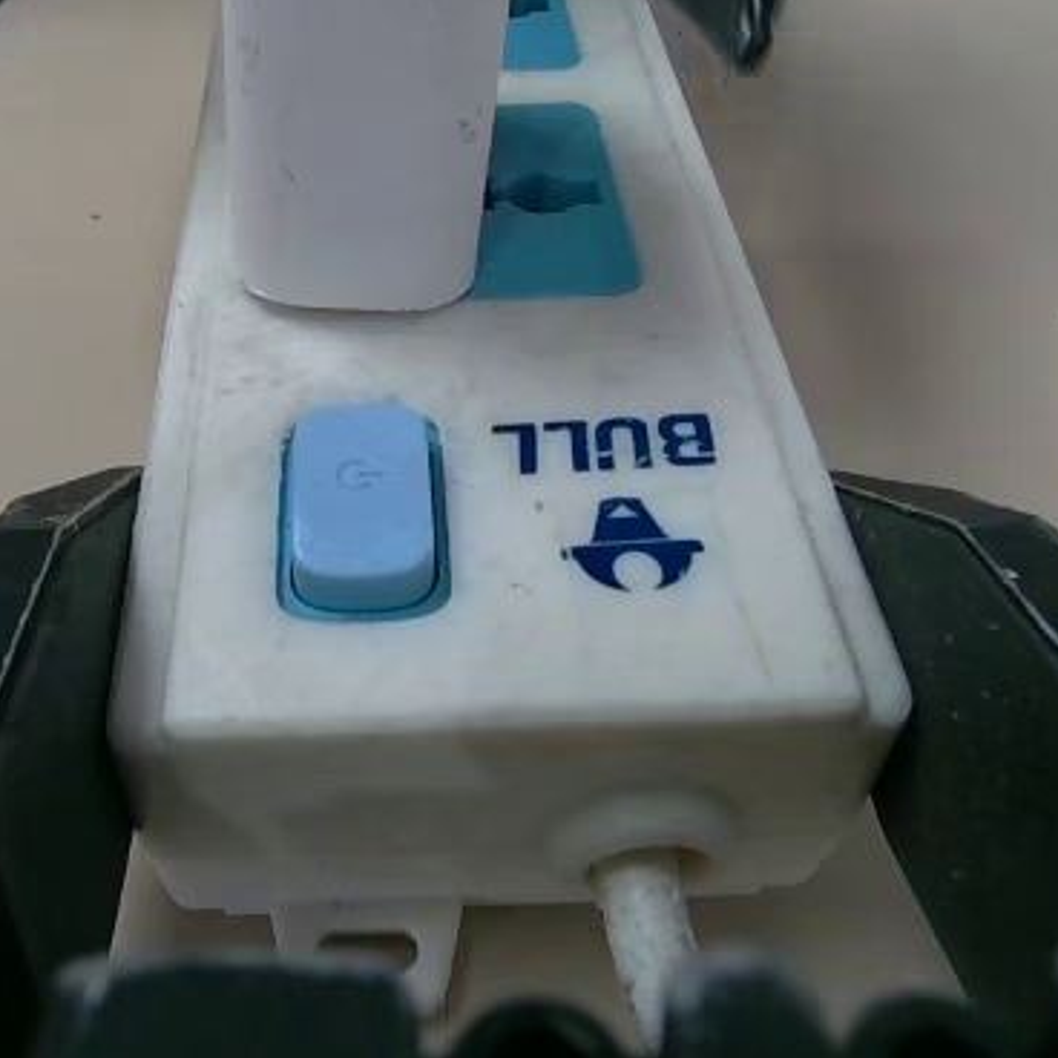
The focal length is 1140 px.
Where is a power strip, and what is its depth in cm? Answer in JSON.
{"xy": [639, 656], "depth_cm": 7.8}
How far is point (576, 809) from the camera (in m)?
0.082
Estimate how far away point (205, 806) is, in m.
0.080
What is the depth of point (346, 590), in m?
0.081
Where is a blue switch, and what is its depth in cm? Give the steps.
Position in the image: (363, 464)
Opposite edges: (286, 511), (435, 511)
Span in pixels = 435 − 286 = 149 px
Real span ≈ 1.1 cm
Distance from the camera = focal length × real span ÷ span in pixels = 1140 × 1.1 ÷ 149 = 8.4 cm
